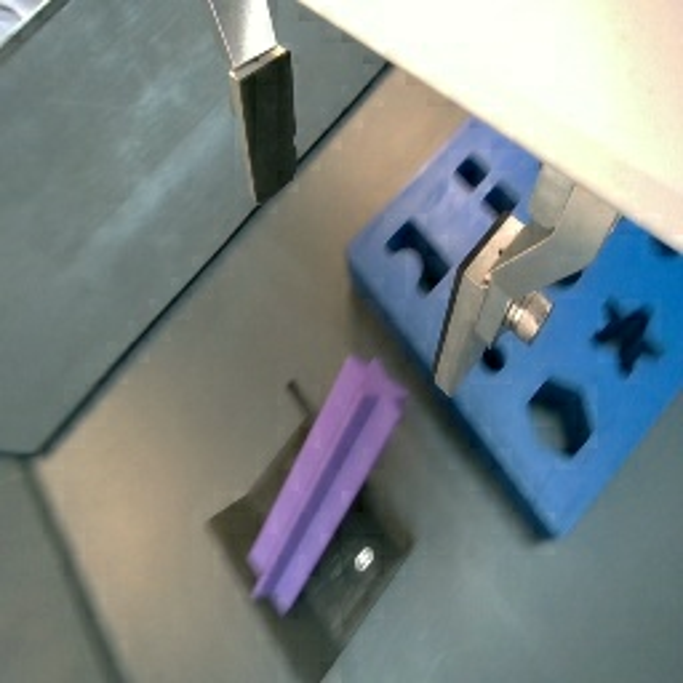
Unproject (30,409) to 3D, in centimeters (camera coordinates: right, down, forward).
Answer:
(-28.6, 4.8, 38.9)

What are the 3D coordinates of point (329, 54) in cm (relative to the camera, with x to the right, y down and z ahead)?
(-0.5, -23.0, 44.2)

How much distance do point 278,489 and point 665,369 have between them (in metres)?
0.297

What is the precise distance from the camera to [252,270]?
423mm

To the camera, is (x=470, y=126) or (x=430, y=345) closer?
(x=430, y=345)

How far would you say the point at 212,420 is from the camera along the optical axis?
1.261ft

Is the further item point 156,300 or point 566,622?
point 156,300

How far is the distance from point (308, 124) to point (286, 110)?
0.314 meters

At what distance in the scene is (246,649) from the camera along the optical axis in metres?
0.326

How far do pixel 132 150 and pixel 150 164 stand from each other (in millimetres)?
18

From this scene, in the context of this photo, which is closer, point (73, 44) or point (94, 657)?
point (94, 657)

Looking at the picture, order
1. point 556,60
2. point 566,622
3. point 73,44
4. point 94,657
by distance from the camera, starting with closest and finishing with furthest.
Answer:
point 556,60 < point 566,622 < point 94,657 < point 73,44

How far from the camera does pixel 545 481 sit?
0.282 m

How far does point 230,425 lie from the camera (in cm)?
38.0

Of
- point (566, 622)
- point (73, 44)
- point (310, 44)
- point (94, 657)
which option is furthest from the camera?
point (310, 44)

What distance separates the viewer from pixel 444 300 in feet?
1.082

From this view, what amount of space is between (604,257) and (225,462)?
0.337m

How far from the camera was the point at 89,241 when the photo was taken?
0.387 meters

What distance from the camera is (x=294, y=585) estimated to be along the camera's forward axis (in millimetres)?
294

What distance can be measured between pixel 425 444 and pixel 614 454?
0.439 feet

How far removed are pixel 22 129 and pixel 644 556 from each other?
1.852 ft

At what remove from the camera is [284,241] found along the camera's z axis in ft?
1.402

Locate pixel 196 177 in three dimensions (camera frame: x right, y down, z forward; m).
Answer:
(-0.137, -0.122, 0.411)
